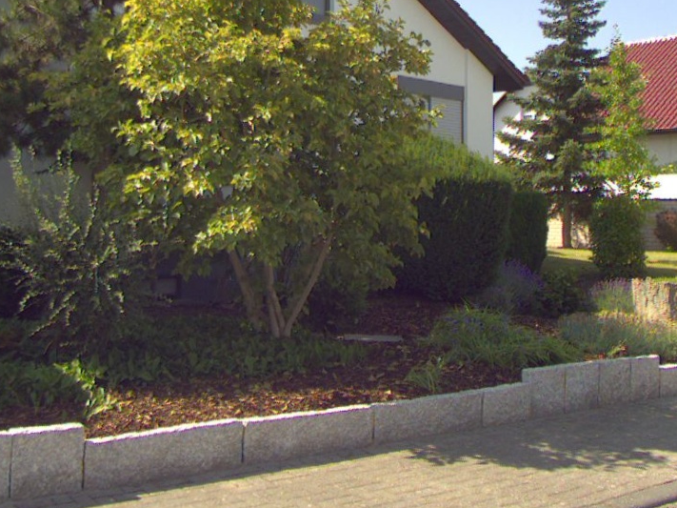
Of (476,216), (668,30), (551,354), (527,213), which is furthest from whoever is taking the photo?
(668,30)

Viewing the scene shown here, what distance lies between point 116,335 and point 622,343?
4654 millimetres

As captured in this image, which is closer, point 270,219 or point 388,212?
point 270,219

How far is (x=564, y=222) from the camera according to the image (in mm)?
31226

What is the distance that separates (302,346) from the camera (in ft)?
24.7

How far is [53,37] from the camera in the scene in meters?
9.19

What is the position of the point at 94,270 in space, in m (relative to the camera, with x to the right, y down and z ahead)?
(-1.78, 0.11, 6.70)

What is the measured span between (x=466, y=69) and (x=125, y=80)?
13.7 m

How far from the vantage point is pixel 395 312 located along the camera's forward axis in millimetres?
10596

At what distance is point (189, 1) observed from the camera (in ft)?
22.0

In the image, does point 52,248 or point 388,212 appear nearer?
point 52,248

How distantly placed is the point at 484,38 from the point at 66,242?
1458 cm

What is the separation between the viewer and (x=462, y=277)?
11.6 metres

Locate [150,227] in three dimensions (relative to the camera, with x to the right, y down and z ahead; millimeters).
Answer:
(-1451, -195, 7105)

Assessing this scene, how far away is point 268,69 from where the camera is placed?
22.6 feet

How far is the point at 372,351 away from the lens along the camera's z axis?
7808mm

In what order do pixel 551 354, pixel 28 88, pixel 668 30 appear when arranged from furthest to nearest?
1. pixel 668 30
2. pixel 28 88
3. pixel 551 354

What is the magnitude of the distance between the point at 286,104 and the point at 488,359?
263 cm

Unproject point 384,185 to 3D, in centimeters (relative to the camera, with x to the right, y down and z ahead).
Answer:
(34, -52, 734)

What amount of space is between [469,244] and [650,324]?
2.76 meters

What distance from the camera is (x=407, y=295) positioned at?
1164cm

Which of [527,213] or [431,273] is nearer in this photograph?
[431,273]

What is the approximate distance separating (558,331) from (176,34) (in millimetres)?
4482
